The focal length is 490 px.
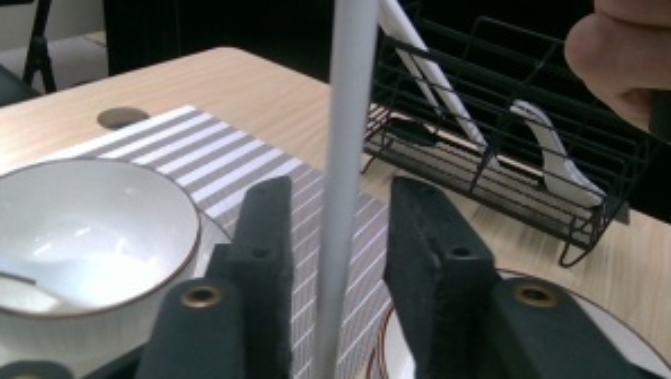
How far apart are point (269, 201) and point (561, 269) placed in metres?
0.366

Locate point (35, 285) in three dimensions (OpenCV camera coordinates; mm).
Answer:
(-138, 44, 213)

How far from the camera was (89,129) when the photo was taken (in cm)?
42.9

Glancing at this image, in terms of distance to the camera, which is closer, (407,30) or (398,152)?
(407,30)

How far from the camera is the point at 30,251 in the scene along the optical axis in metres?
0.244

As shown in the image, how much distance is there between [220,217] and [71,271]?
14.0 cm

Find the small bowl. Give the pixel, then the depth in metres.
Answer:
(75, 222), 0.264 metres

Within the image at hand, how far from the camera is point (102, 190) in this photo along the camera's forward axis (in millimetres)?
270

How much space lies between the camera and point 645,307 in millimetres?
385

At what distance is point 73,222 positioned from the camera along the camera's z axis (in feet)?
0.864

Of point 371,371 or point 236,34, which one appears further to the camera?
point 236,34

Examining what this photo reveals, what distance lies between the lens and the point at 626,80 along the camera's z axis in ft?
0.484

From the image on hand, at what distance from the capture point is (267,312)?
3.01 inches

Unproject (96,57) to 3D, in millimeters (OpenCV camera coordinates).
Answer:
(-970, -535, 1900)

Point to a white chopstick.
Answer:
(346,143)

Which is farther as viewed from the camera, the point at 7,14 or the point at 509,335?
the point at 7,14

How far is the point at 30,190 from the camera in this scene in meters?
0.248

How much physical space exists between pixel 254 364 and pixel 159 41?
156.8 cm

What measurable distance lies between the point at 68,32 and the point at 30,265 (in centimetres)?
182.1
